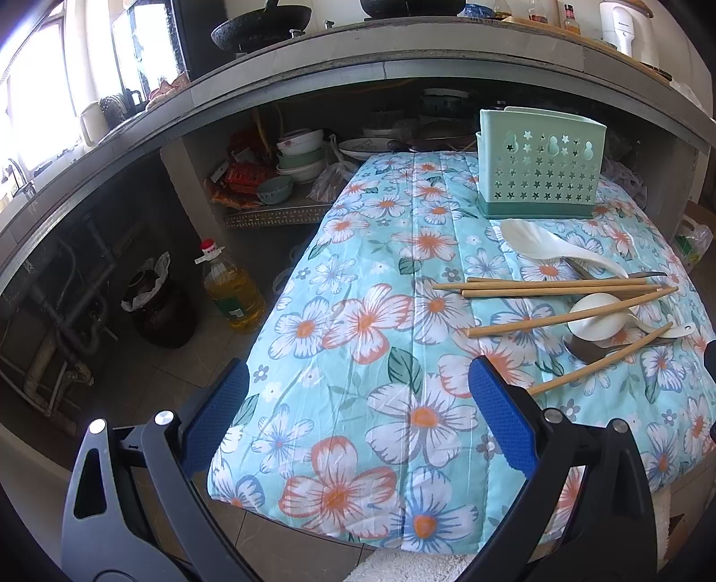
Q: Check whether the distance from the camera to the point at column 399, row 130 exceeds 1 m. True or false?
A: false
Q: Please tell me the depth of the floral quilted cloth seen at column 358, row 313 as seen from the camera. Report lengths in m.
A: about 0.233 m
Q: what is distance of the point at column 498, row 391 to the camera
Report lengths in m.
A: about 0.079 m
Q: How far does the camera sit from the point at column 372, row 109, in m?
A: about 0.838 m
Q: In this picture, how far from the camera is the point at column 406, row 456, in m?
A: about 0.141 m
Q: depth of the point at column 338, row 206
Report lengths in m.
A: about 0.390 m
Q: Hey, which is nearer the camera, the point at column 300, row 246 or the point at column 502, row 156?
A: the point at column 502, row 156
